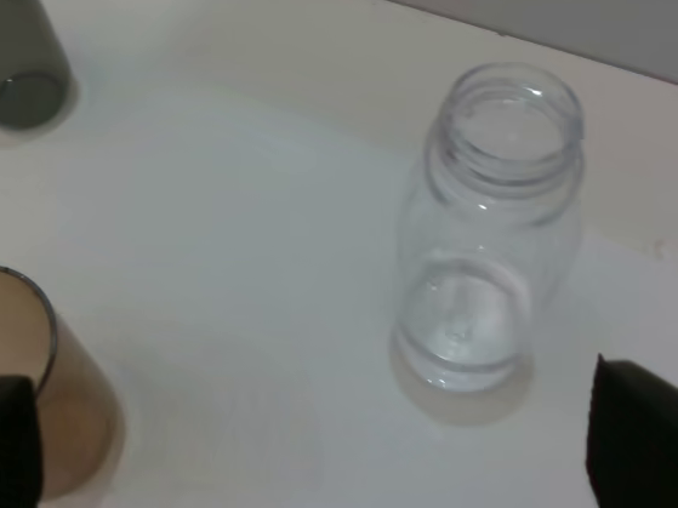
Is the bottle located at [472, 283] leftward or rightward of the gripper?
Right
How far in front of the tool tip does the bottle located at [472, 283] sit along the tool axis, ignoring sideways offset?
About 241 millimetres
